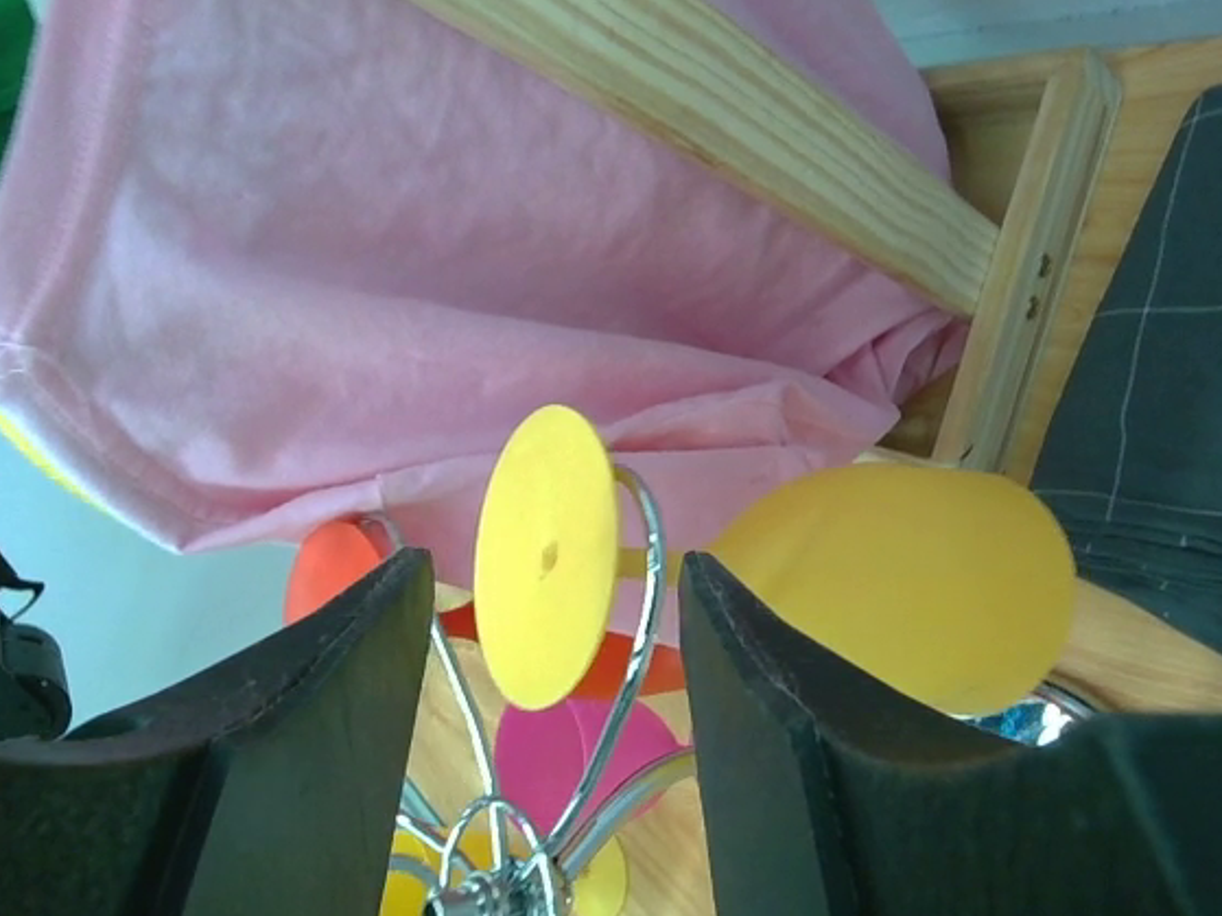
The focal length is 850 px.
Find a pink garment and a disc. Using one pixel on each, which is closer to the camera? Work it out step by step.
Pink garment: at (302, 239), depth ≈ 26.4 cm
Disc: at (549, 517), depth ≈ 21.4 cm
Depths: 21.4 < 26.4
Answer: disc
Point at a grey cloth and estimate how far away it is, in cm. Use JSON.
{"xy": [1168, 462], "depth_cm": 39.0}
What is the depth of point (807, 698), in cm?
8.5
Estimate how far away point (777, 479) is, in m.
0.35
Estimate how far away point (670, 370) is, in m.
0.34
